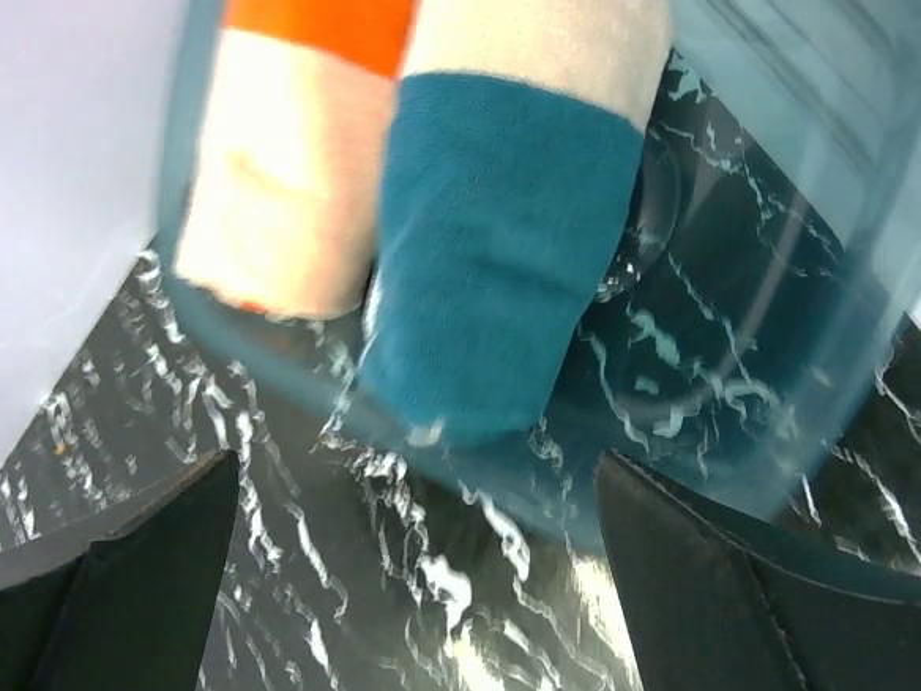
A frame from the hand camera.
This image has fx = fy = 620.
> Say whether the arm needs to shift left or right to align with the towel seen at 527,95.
right
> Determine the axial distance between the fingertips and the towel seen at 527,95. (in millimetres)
131
